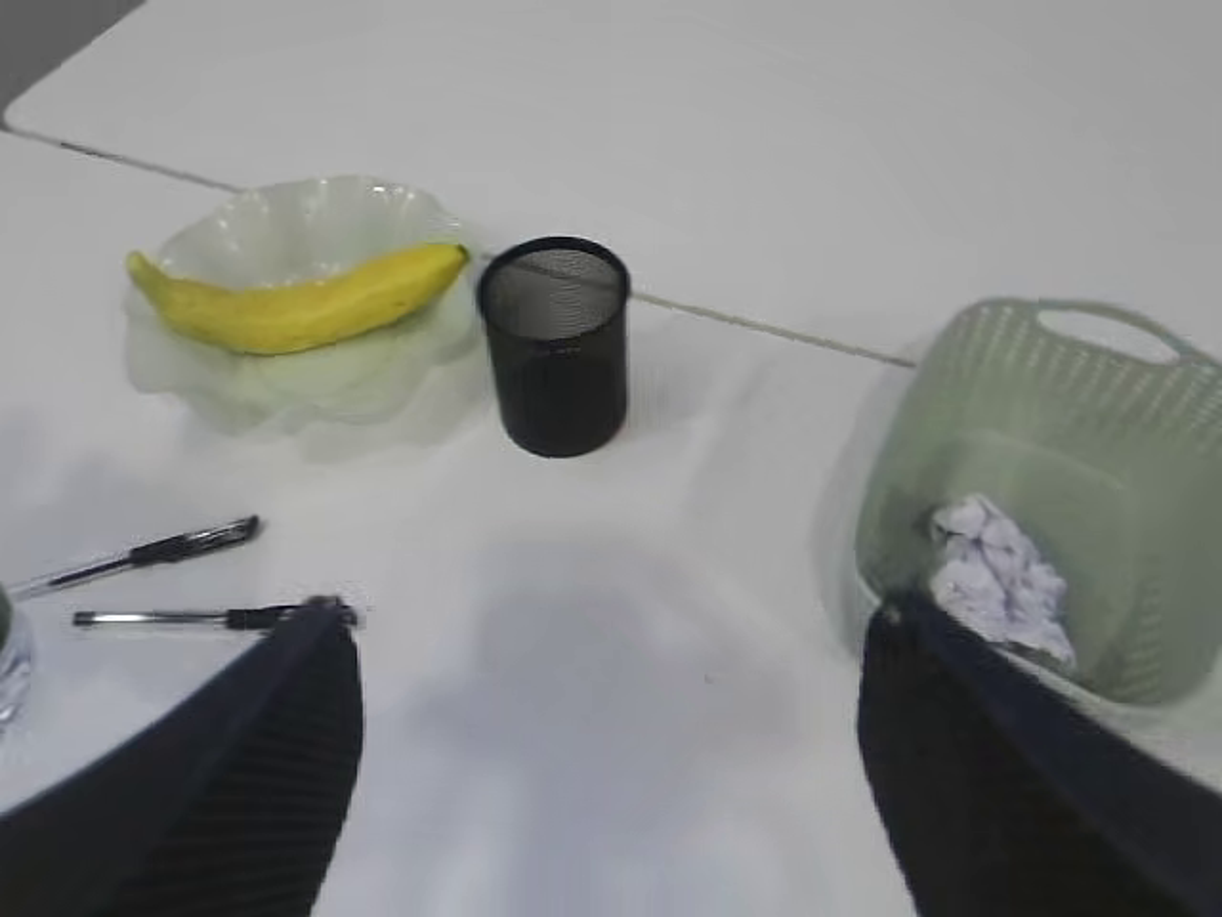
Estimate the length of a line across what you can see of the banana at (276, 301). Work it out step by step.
Physical span ≈ 17.0 cm
Opposite edges: (152, 305), (435, 296)
Span in pixels = sqrt((435 - 152)^2 + (305 - 296)^2) = 283 px
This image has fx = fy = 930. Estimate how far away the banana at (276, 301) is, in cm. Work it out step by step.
Depth = focal length * physical span / span in pixels = 930 * 17.0 / 283 = 55.9 cm
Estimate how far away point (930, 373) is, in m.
0.49
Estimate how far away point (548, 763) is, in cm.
44.8
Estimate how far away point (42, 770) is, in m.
0.46
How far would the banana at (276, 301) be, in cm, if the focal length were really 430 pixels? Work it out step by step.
Depth = focal length * physical span / span in pixels = 430 * 17.0 / 283 = 25.8 cm
